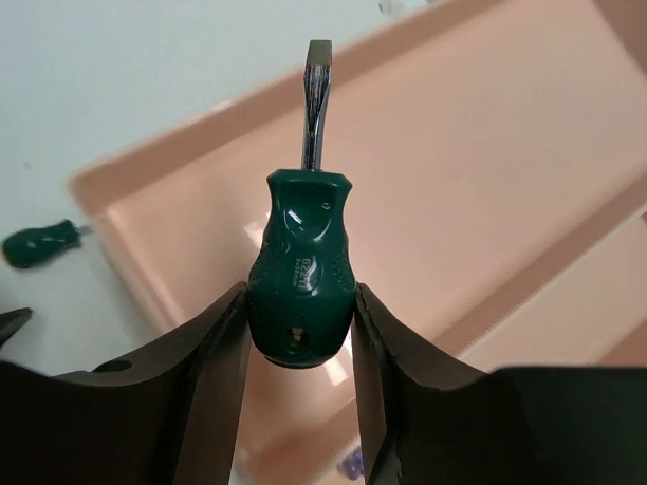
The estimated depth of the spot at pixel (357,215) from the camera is 242 mm.
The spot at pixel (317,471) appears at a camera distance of 184 mm.
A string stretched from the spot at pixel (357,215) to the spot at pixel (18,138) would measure 360 mm.
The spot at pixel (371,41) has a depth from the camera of 244 mm.
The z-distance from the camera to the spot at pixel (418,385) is 62 mm.
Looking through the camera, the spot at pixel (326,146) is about 247 mm away.
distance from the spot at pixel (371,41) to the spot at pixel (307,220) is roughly 166 mm
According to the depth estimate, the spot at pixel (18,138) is 395 mm from the camera.
